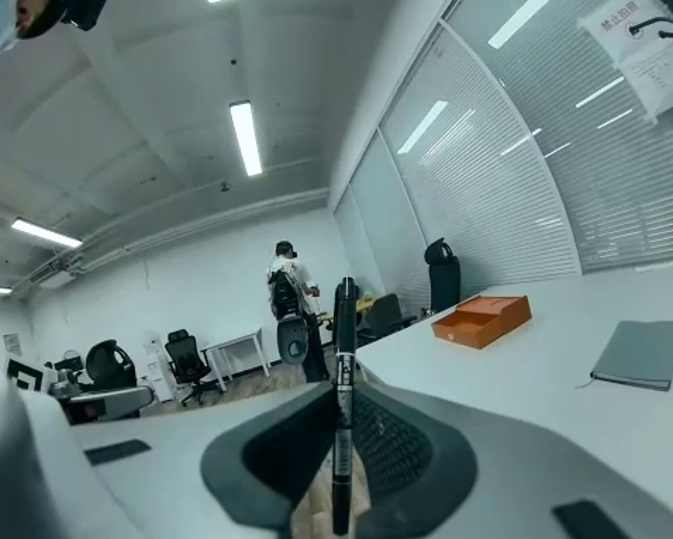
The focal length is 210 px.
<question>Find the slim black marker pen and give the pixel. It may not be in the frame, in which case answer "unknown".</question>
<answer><344, 363></answer>
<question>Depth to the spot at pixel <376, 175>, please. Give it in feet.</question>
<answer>7.1</answer>
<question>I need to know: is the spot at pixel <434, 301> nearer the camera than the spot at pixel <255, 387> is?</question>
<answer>Yes</answer>
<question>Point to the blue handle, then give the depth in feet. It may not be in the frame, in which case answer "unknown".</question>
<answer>unknown</answer>
